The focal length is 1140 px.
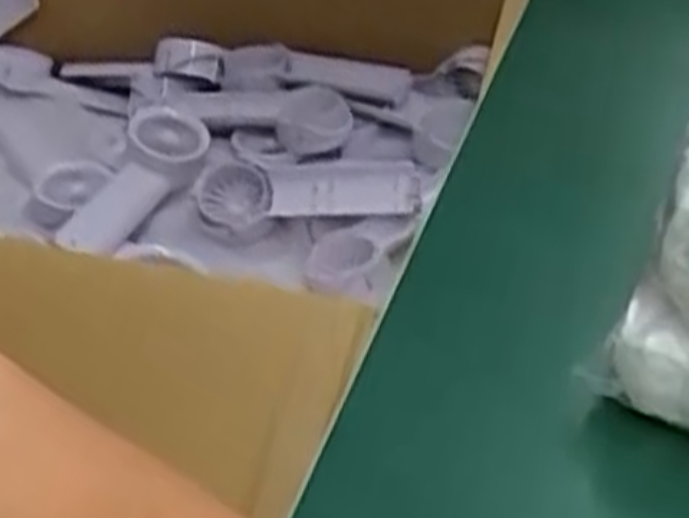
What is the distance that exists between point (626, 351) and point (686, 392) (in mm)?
27

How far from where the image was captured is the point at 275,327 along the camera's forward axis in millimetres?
543

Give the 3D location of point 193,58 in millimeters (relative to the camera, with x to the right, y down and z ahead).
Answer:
(-131, -174, 985)

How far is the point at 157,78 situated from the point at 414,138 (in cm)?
25.0

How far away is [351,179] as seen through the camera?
882 mm

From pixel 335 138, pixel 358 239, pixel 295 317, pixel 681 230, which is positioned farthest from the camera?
pixel 335 138

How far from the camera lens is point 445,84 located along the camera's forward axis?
3.066 ft

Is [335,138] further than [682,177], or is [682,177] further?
[335,138]

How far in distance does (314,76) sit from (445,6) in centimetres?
15.1

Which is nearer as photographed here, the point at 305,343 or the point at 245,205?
the point at 305,343

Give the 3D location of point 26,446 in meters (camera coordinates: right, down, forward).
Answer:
(-0.090, 0.053, 0.321)

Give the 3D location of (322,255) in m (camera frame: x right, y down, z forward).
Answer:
(-0.016, -0.003, 0.868)

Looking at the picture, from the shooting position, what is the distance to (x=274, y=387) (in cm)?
55.8

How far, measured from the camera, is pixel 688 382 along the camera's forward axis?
0.432 metres

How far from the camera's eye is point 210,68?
0.980 m

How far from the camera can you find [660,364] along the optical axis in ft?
1.428

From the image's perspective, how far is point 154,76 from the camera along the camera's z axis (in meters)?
1.012

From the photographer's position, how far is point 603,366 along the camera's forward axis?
436 millimetres

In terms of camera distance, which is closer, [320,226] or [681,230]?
[681,230]

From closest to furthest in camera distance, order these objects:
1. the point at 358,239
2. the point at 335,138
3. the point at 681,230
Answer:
the point at 681,230
the point at 358,239
the point at 335,138

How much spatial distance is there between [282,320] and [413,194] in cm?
33.2

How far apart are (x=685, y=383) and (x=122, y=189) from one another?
552 mm

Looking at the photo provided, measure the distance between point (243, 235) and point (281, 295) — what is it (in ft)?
1.179
